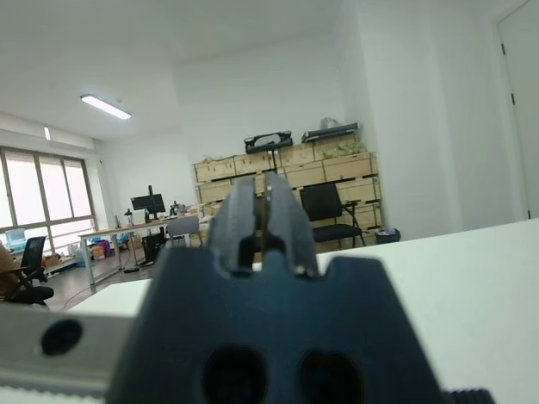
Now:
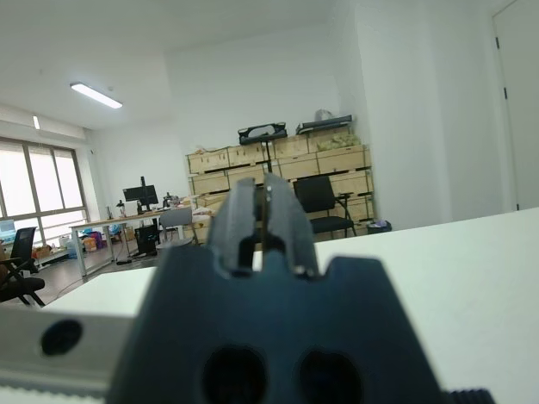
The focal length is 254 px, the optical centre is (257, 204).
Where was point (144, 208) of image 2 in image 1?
[151, 216]
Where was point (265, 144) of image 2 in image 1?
[271, 152]
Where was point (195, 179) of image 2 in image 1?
[201, 188]
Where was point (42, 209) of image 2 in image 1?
[52, 218]
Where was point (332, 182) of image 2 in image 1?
[339, 189]
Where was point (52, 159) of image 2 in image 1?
[62, 169]
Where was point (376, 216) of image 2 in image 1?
[384, 224]
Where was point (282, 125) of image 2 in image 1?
[288, 133]
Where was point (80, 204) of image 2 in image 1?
[89, 213]
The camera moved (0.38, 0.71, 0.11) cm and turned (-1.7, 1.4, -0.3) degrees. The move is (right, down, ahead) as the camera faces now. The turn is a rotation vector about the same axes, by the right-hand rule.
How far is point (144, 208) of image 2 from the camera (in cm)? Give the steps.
In image 1: (151, 216)
Lens distortion: small
With the camera's turn undone = (151, 216) rotated by (1.7, -1.4, 0.3) degrees = (144, 208)
Parallax in x = 144 - 144 = 0 px, too small to triangulate
Depth ≈ 381.2 cm
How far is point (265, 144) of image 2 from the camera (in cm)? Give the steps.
In image 1: (271, 152)
Lens distortion: small
With the camera's turn undone = (271, 152) rotated by (1.7, -1.4, 0.3) degrees = (265, 144)
Parallax in x = 265 - 265 = 0 px, too small to triangulate
Depth ≈ 354.3 cm
